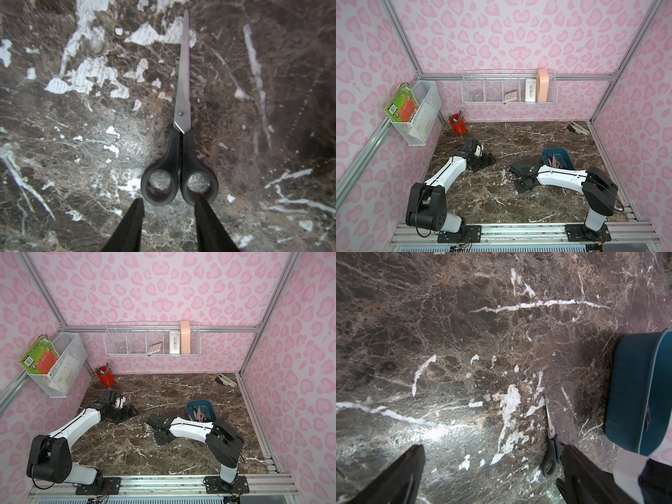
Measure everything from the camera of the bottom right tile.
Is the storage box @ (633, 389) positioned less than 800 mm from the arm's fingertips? yes
